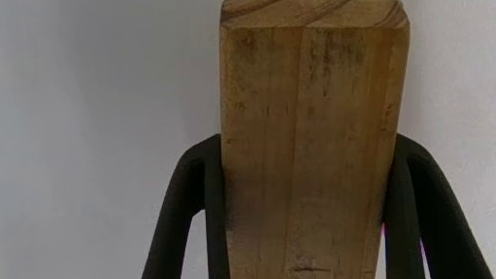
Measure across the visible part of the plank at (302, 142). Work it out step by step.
True size: about 3.5 cm
Endpoints: (221, 142), (393, 144)
Size in pixels = sqrt((393 - 221)^2 + (144 - 142)^2) = 172 px
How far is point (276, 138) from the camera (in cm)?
12.6
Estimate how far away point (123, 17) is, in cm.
17.1
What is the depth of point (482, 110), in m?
0.185
